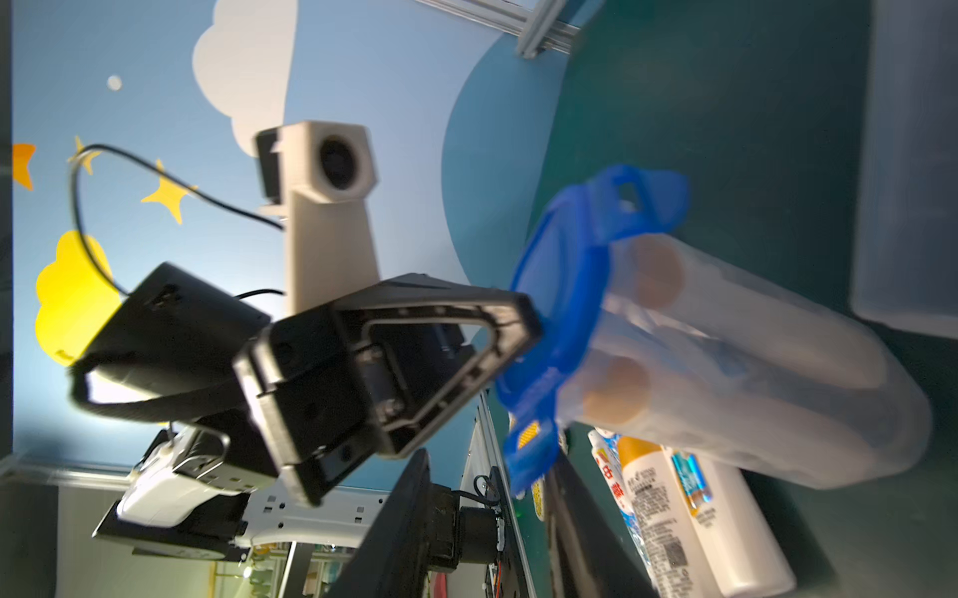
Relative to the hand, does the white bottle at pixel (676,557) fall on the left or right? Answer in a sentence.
To grasp the white bottle at pixel (676,557), the jaws have to slide right.
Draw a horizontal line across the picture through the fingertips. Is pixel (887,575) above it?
No.
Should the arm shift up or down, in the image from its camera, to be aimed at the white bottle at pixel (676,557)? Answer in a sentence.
Per the wrist feed, pointing the jaws at the white bottle at pixel (676,557) needs a move down.
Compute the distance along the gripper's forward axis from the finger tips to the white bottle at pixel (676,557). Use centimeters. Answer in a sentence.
For the fingertips to be even with the white bottle at pixel (676,557), the arm must advance 4.0 cm.
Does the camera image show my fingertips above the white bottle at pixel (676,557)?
Yes.
